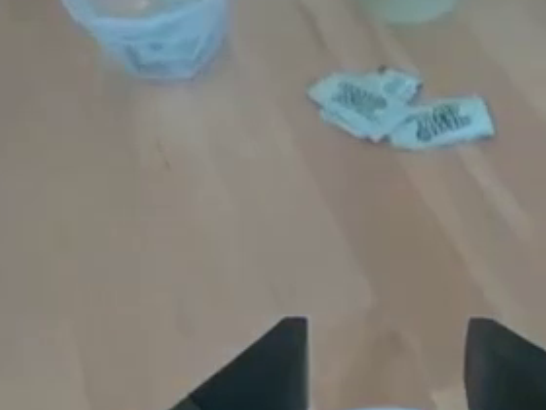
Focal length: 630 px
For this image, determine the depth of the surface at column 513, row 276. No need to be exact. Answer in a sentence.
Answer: From the look of it, the surface at column 513, row 276 is 30 cm from the camera.
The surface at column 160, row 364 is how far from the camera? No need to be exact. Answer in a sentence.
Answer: In camera coordinates, the surface at column 160, row 364 has a depth of 29 cm.
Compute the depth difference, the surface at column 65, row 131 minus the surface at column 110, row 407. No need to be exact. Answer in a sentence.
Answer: The distance from the camera to the surface at column 65, row 131 minus the distance to the surface at column 110, row 407 comes out to 12 cm.
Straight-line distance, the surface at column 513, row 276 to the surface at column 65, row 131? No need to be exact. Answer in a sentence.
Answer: The distance from the surface at column 513, row 276 to the surface at column 65, row 131 is 27 cm.
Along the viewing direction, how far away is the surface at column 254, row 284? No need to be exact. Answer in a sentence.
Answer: The camera's distance to the surface at column 254, row 284 comes out to 31 cm.
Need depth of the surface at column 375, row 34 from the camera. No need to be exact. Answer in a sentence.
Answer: The surface at column 375, row 34 sits 43 cm from the camera.
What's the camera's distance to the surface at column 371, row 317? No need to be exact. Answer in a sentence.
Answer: The surface at column 371, row 317 has a depth from the camera of 29 cm.
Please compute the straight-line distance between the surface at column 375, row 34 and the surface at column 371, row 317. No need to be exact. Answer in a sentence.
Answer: The segment joining the surface at column 375, row 34 and the surface at column 371, row 317 has a length of 22 cm.
